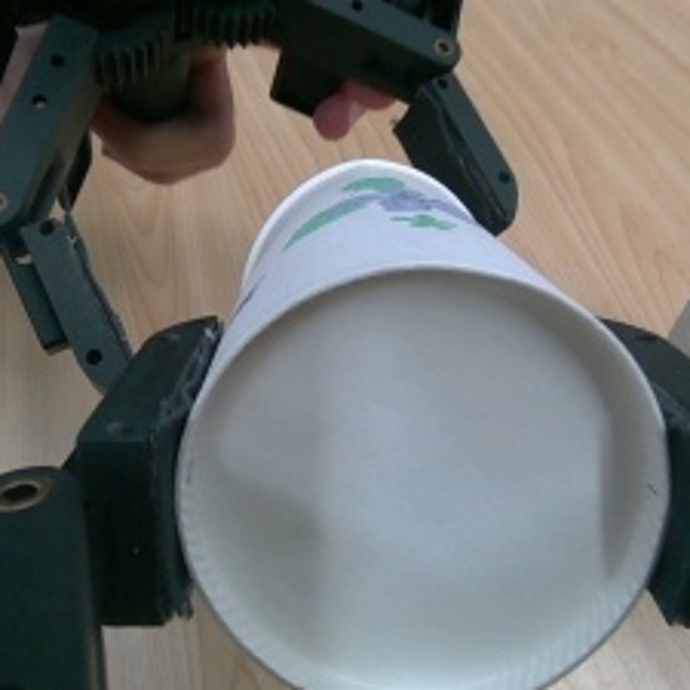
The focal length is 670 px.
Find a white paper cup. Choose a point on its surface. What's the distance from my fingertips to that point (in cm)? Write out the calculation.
Where the fingertips would meet: pixel (391, 366), depth ≈ 11.2 cm
White paper cup: pixel (424, 479), depth ≈ 7.7 cm
Ahead = object depth - fingertip depth = 7.7 - 11.2 = -3.5 cm
Right of the fingertips ≈ 0.1 cm
Down from the fingertips ≈ 1.1 cm
Straight-line distance = sqrt(ahead^2 + right^2 + down^2) = sqrt((-3.5)^2 + 0.1^2 + 1.1^2) = 3.7 cm
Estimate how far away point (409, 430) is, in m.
0.076
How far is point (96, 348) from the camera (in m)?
0.132
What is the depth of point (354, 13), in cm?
16.1
